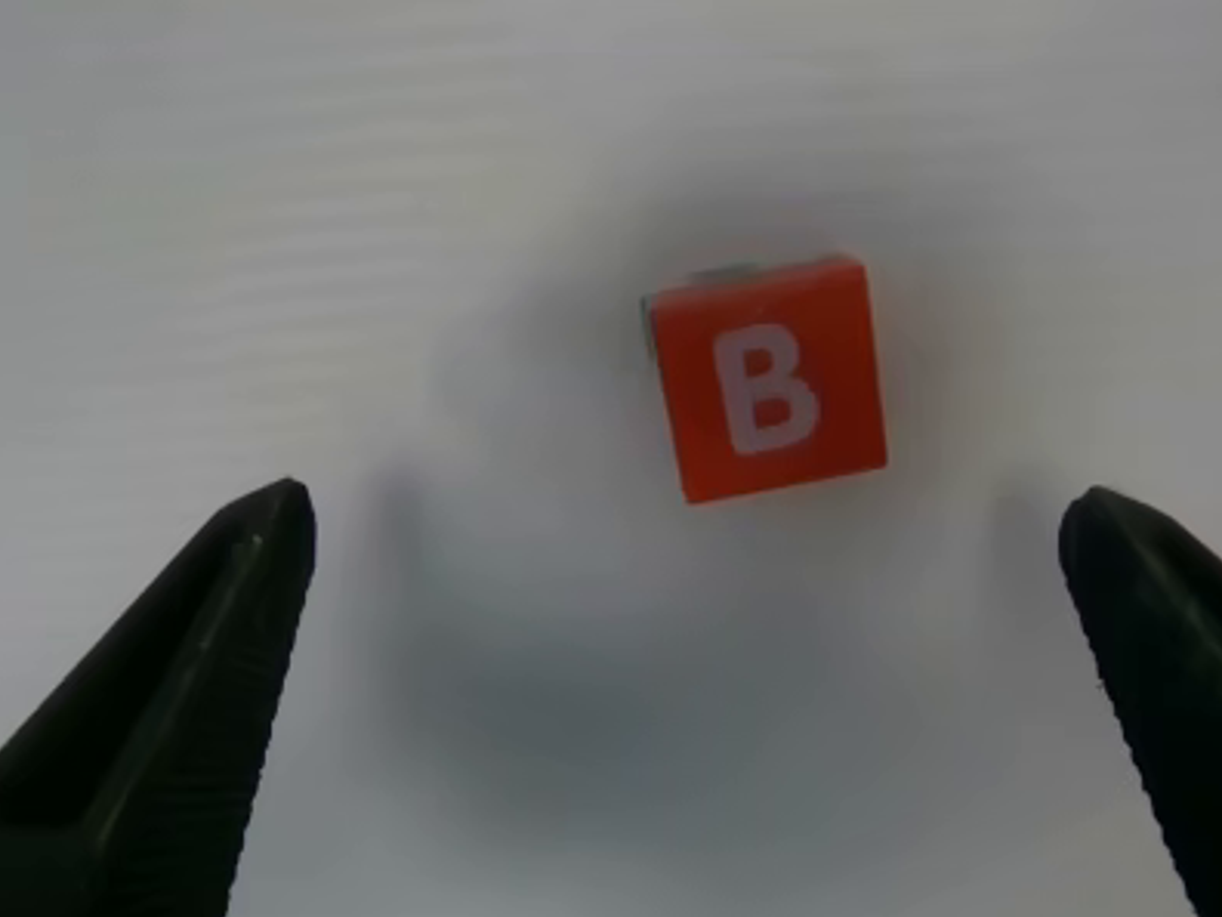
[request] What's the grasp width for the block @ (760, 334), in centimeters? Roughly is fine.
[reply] Close to 3 centimeters.
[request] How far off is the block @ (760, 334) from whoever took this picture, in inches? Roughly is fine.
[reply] 5 inches, roughly.
